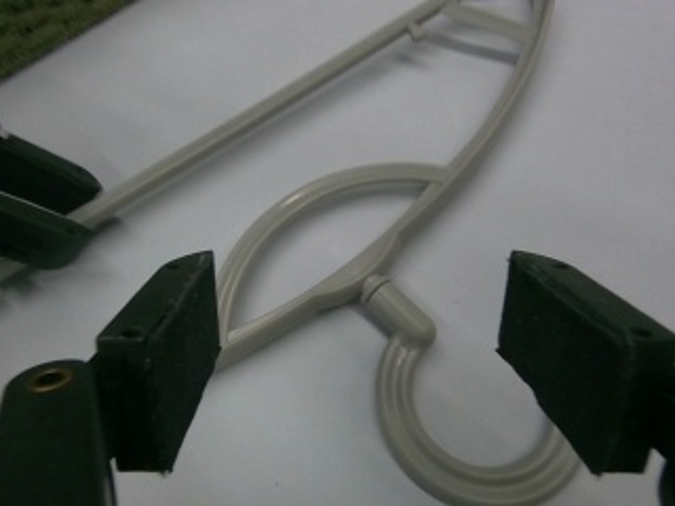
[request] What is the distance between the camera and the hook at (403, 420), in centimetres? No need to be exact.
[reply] ~14 cm.
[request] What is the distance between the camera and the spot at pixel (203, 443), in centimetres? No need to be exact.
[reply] ~15 cm.
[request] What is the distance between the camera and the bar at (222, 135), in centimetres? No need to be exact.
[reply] ~22 cm.
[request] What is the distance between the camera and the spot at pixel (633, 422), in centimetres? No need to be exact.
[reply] ~7 cm.
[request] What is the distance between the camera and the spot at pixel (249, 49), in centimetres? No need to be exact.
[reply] ~26 cm.
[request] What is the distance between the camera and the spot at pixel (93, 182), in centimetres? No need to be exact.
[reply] ~19 cm.
